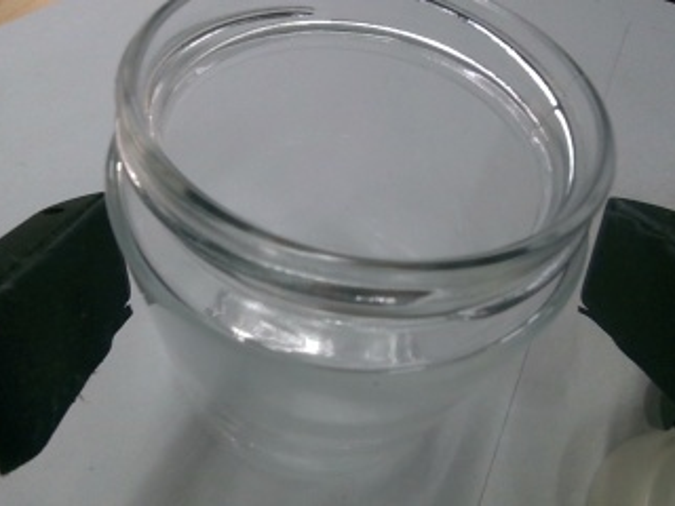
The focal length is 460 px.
Along the camera's viewing axis, the surface at <509, 475> is 0.14 m out.
The camera sees the surface at <621, 95> at a depth of 0.28 m.
From the lens, the surface at <140, 414> is about 0.14 m away.
Seen from the camera, the surface at <631, 473> lies at a depth of 0.13 m.
